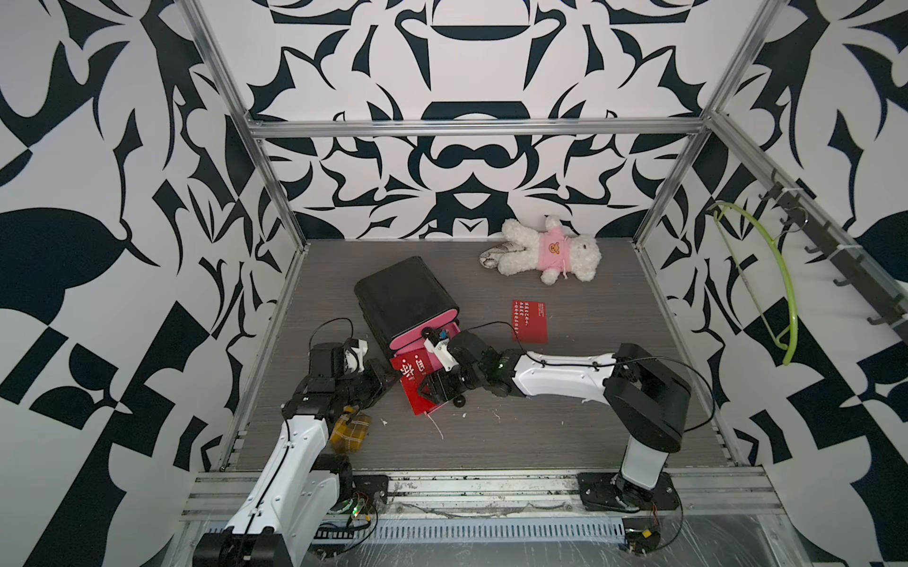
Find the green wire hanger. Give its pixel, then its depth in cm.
(781, 344), 70.1 cm
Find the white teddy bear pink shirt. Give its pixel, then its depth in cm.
(557, 251), 109.3 cm
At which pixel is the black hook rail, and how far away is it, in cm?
(894, 312), 51.2 cm
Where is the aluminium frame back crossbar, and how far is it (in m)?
(255, 126), 0.930 m
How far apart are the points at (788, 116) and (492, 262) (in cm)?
74.3
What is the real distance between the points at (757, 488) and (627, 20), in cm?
104.9
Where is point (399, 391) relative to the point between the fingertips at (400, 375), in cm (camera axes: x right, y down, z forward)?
0.0, 3.1, -1.5
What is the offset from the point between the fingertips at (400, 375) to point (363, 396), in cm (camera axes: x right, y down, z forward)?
-5.7, 1.1, -10.7
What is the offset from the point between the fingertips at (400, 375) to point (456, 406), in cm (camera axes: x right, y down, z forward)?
13.0, 7.6, 1.7
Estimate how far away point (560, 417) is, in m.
0.865
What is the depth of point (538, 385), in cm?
59.7
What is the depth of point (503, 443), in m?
0.830
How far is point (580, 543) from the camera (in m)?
0.705
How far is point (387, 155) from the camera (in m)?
1.024
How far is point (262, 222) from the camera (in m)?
1.052
